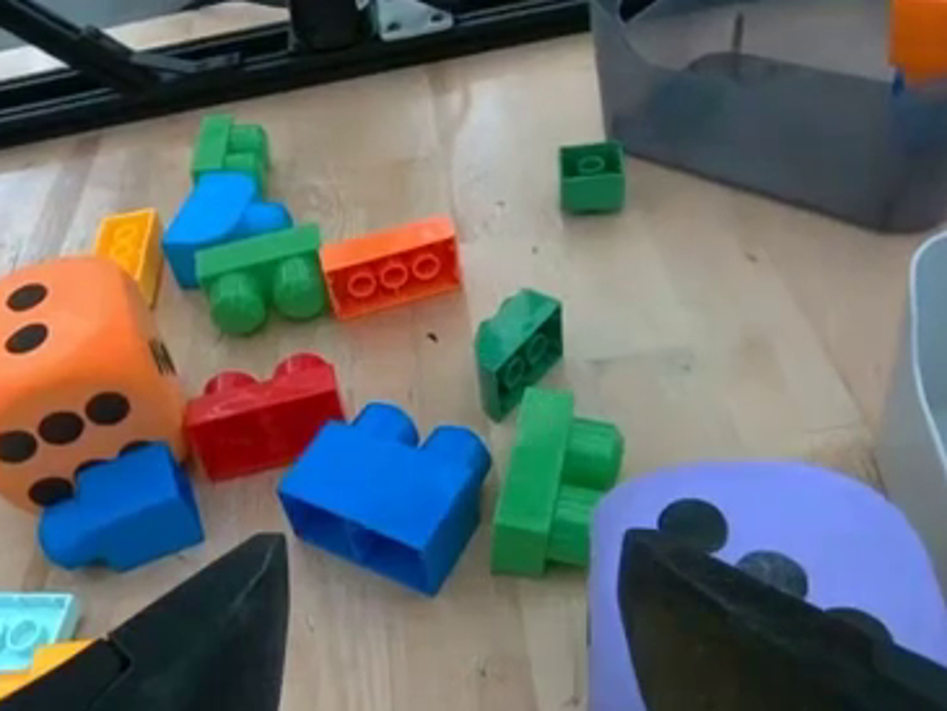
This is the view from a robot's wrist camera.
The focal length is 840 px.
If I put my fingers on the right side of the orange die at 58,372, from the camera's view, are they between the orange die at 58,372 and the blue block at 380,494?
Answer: yes
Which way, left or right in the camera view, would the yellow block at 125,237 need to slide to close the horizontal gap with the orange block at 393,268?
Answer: right
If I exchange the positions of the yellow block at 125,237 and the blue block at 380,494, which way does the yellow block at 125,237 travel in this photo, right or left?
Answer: right
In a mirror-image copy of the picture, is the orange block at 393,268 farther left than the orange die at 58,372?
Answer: yes
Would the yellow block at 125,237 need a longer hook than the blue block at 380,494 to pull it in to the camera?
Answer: yes
